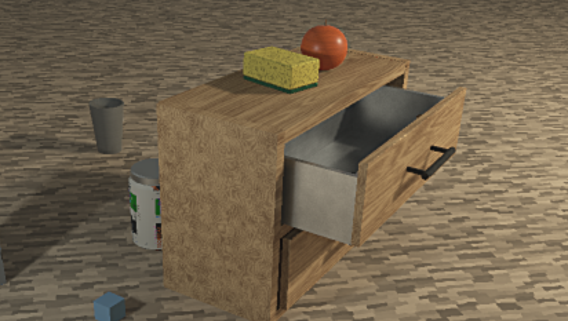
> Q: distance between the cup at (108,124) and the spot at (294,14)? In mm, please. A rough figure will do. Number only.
1581
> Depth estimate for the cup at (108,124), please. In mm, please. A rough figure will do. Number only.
1482
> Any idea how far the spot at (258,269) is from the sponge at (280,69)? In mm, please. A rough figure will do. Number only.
283
